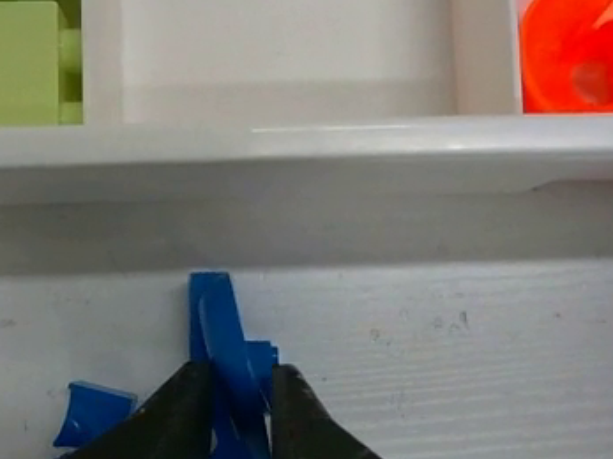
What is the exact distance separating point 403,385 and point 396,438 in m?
0.014

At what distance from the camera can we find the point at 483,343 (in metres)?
0.178

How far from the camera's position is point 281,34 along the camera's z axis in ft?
0.598

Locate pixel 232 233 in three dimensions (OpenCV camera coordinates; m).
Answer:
(-0.019, 0.001, 0.177)

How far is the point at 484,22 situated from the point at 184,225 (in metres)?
0.085

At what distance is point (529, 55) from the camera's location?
0.164 m

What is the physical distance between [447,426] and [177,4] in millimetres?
128

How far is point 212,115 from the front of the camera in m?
0.177

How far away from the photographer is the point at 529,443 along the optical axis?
0.175 metres

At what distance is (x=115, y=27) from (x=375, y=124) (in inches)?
3.18

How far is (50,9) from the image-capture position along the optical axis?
14.3 centimetres

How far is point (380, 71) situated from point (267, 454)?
100mm

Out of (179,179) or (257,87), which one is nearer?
(179,179)

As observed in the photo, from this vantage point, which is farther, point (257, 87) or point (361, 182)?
point (257, 87)

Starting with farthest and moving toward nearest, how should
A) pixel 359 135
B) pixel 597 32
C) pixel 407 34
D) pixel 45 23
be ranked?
1. pixel 407 34
2. pixel 597 32
3. pixel 45 23
4. pixel 359 135

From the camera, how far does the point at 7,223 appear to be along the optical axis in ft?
0.566

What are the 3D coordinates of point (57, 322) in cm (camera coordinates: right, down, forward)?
(-6.3, 2.3, 17.0)

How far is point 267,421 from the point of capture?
14.9 centimetres

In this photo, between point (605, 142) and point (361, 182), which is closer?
point (605, 142)

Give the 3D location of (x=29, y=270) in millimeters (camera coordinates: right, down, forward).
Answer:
(-70, 10, 171)

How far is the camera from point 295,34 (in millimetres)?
183

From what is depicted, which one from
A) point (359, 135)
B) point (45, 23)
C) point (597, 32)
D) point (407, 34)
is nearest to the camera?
point (359, 135)

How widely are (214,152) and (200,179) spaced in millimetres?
21
